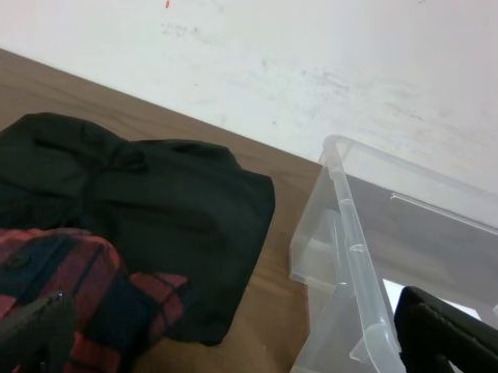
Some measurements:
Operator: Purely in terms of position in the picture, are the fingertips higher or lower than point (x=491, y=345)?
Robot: higher
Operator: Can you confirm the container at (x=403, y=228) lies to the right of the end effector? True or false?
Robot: true
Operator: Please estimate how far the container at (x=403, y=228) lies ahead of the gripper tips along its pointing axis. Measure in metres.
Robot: 0.267 m
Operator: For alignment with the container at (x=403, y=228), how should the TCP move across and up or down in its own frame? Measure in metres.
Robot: 0.208 m right, 0.148 m down
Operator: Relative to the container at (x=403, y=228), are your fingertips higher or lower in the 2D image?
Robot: lower
